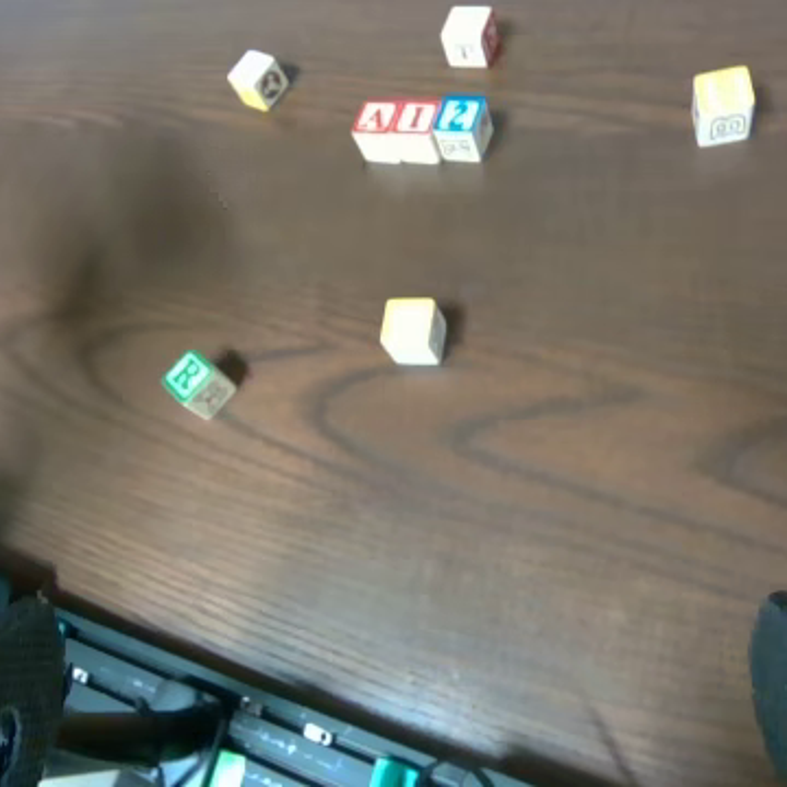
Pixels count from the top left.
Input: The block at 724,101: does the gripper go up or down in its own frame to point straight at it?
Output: up
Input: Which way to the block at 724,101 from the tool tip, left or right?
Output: right
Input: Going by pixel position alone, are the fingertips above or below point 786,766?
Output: above
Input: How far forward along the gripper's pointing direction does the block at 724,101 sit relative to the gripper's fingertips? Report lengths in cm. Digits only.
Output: 38
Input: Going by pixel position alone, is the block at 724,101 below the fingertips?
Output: no
